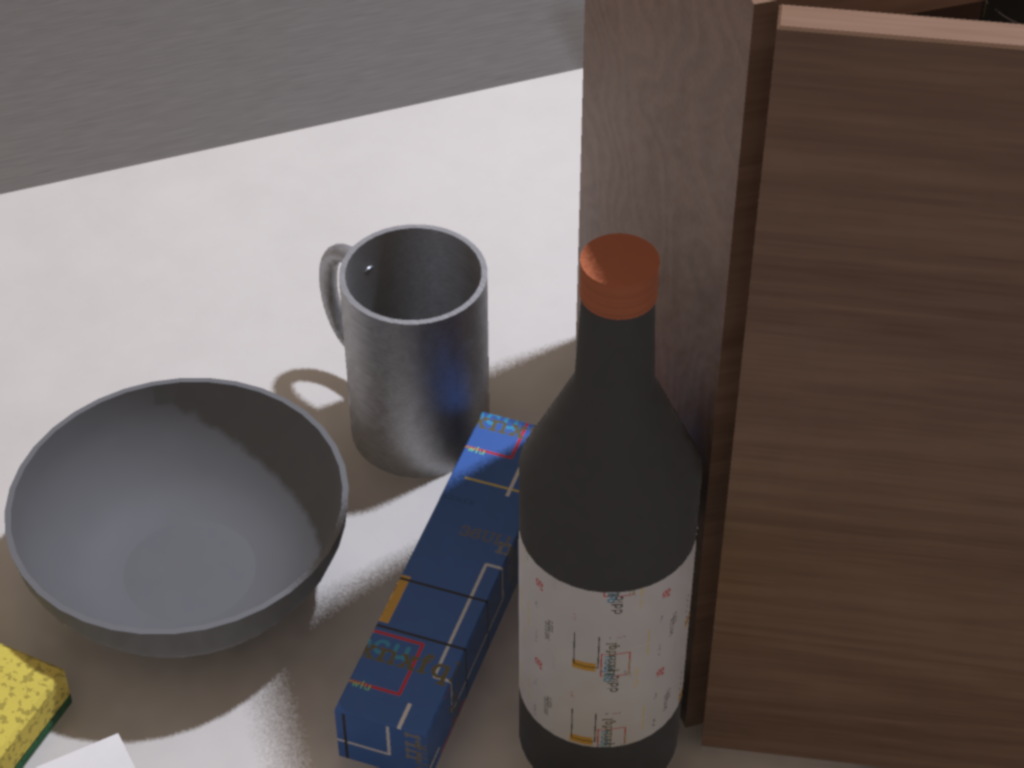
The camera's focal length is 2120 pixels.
<question>What's the depth to the mug seen at (411, 363) (millimeters)? Leave out the unit.</question>
<answer>1064</answer>
<question>Please give distance of the box seen at (440, 610) from the bottle seen at (607, 536). Use millimeters. Leave out the unit.</question>
<answer>183</answer>
<question>Distance of the box seen at (440, 610) from the lens (millimeters)? Leave out the unit.</question>
<answer>1013</answer>
<question>From the camera's point of view, is the bowl seen at (178, 515) or the bottle seen at (607, 536) farther away?</question>
<answer>bowl</answer>
